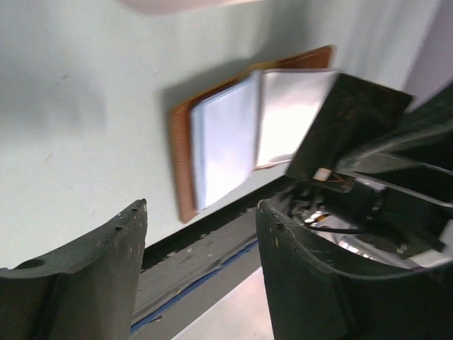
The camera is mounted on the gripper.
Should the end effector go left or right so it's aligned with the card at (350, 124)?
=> My answer: right.
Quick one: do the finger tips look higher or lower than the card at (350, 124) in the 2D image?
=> The finger tips are lower in the 2D image.
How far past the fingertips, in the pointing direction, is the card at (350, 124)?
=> Around 7.9 centimeters to go.
